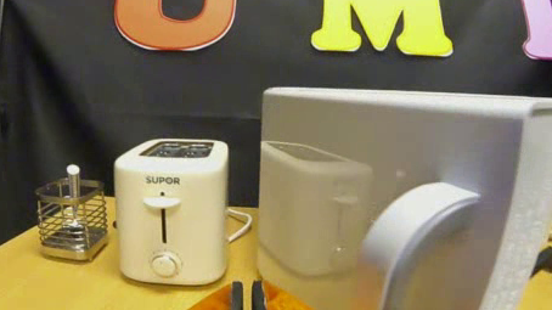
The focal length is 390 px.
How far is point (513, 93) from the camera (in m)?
0.78
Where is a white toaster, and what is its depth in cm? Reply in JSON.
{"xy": [170, 172], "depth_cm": 36.5}
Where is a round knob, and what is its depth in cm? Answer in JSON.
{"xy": [165, 263], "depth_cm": 36.2}
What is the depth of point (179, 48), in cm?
76.5
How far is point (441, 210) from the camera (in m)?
0.12
